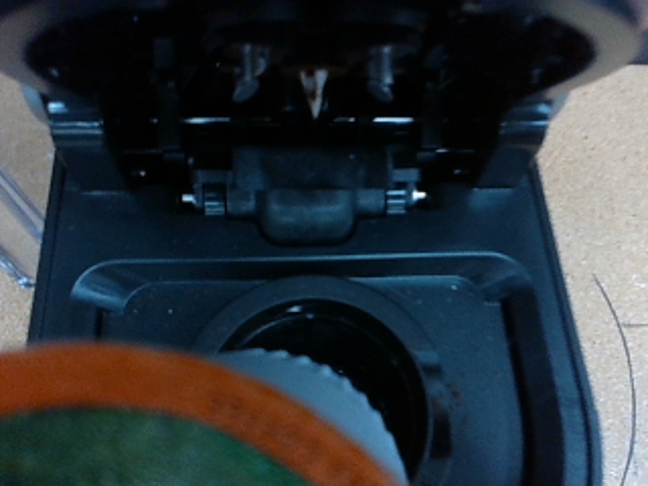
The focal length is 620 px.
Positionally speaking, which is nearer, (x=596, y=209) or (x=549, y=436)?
(x=549, y=436)

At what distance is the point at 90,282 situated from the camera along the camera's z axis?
5.37 inches

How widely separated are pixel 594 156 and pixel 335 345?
0.406 meters

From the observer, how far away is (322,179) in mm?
118

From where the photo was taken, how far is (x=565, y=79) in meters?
0.103

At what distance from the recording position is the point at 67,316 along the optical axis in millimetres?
132

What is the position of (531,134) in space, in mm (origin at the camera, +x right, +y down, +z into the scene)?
(43, -24, 137)

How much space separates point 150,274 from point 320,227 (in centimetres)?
4.1

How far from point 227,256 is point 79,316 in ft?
0.111

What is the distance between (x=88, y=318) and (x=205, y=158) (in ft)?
0.142

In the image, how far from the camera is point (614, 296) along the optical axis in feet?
1.446

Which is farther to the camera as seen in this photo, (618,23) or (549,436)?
(549,436)

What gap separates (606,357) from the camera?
16.60 inches

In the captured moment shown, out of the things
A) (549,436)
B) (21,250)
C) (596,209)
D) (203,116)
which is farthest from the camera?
(596,209)

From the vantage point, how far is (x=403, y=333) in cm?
13.8

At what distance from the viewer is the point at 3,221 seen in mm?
203

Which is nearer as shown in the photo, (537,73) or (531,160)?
(537,73)

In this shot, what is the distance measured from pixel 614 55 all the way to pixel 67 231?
11.4 centimetres

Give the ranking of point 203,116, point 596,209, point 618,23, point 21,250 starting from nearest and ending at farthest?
point 618,23 < point 203,116 < point 21,250 < point 596,209

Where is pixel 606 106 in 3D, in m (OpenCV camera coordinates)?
(0.223, -0.111, 0.511)

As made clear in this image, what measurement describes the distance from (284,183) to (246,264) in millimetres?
32

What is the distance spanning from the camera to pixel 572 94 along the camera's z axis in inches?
20.19

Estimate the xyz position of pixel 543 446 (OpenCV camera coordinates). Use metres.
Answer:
(0.044, 0.043, 0.132)
